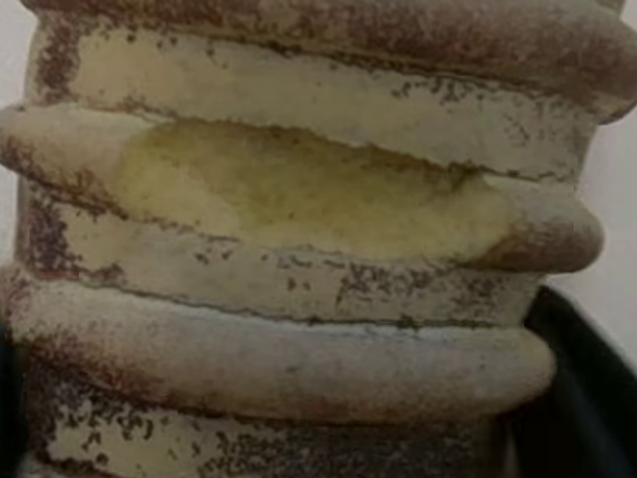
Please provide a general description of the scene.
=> The photo is a close view of a pale, ribbed object with rounded ridges separated by flatter bands. Its surface is cream and beige with reddish-brown speckling, and one ridge has a broad yellowish patch where the outer surface appears to be missing. Dark, blurred shapes are visible at the lower edges of the view.
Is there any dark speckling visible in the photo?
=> Yes, dark speckling is visible.
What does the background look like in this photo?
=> The visible background is plain and pale grey, with no clear detail to identify the setting.
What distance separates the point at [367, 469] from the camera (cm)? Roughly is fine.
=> About 9 centimeters.
